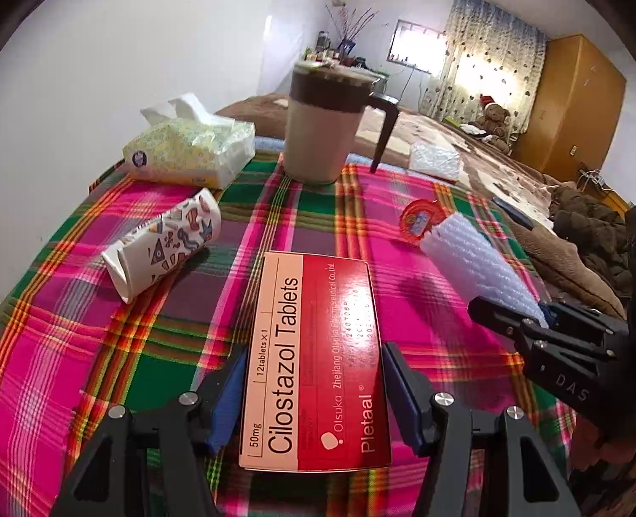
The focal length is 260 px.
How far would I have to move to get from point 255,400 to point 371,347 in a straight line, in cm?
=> 5.6 cm
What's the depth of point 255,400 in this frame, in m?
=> 0.087 m
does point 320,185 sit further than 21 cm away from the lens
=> yes
